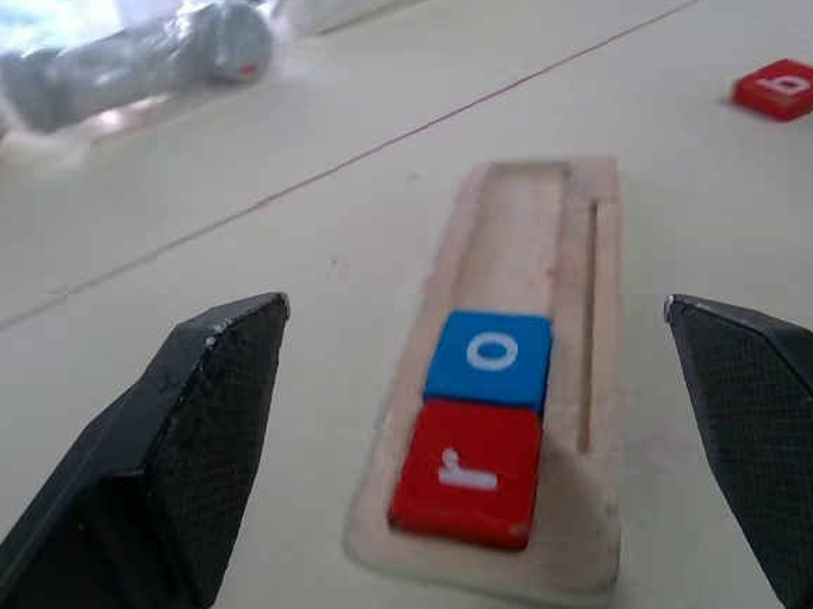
Of the red block at (464, 474) and the blue block at (491, 355), the one nearer the lens is the red block.
From the image, the width of the red block at (464, 474) is estimated at 3.2 cm.
